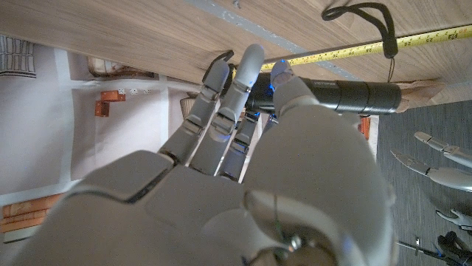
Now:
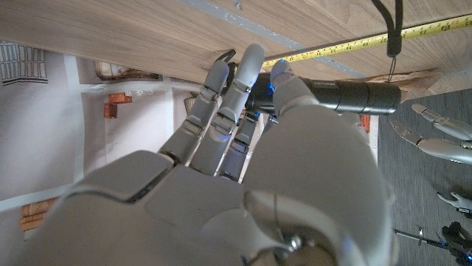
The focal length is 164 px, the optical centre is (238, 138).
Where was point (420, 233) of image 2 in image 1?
[417, 242]
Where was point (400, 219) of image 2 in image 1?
[397, 229]
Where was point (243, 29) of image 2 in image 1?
[242, 30]
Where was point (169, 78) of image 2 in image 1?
[166, 77]
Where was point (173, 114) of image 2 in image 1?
[168, 115]
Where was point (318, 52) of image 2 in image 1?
[320, 56]
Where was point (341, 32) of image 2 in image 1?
[344, 37]
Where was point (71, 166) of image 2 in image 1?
[58, 165]
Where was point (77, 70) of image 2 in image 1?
[68, 65]
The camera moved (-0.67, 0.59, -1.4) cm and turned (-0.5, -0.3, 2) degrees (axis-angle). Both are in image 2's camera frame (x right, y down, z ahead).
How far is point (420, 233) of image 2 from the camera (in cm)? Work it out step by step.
Same point in image 1: (417, 242)
Lens distortion: small, but non-square pixels can throw off triangulation
Depth by eye ≈ 141.6 cm
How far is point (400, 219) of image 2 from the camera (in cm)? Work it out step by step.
Same point in image 1: (397, 229)
Lens distortion: small, but non-square pixels can throw off triangulation
Depth by eye ≈ 152.4 cm
